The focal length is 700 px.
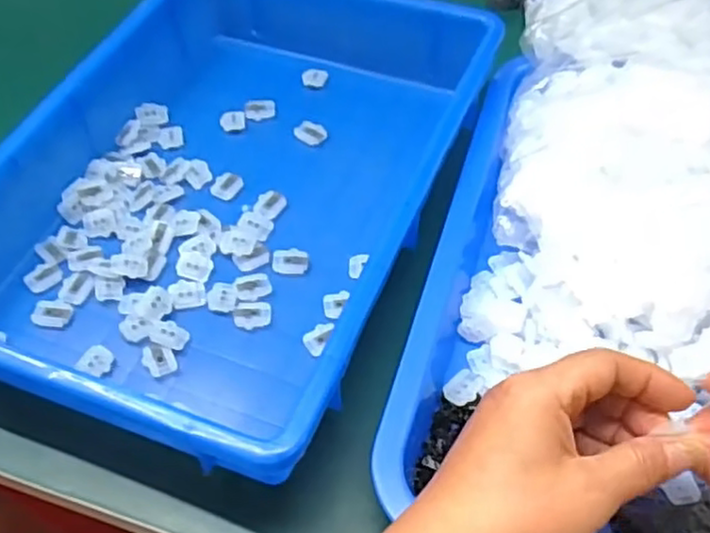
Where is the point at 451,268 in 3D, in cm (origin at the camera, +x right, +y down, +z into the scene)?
(5.6, 0.3, 41.4)

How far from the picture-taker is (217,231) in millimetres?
454

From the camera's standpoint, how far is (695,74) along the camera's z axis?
1.565 ft

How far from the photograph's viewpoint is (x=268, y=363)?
0.395 metres

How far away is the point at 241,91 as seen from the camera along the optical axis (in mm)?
563

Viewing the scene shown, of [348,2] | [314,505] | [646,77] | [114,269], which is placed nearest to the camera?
[314,505]

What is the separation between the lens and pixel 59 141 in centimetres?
46.5

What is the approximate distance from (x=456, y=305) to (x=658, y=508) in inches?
6.04

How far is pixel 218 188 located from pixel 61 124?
0.345ft

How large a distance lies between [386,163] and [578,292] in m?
0.171

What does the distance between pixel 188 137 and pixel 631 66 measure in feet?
1.008

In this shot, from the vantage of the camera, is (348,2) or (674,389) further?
(348,2)

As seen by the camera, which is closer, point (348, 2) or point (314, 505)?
point (314, 505)

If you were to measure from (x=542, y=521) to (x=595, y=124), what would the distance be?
0.303 metres

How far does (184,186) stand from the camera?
0.488 meters

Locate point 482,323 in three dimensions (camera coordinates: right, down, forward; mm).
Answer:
(73, 34, 401)

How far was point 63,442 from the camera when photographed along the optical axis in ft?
1.214

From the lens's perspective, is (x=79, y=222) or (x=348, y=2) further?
(x=348, y=2)

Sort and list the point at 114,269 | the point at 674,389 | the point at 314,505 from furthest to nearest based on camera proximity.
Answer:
1. the point at 114,269
2. the point at 314,505
3. the point at 674,389

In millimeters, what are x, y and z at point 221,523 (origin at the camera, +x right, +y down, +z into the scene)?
(-69, 132, 341)

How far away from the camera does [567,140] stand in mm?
470

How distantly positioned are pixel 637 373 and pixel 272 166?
0.973 ft

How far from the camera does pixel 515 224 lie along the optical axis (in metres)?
0.430
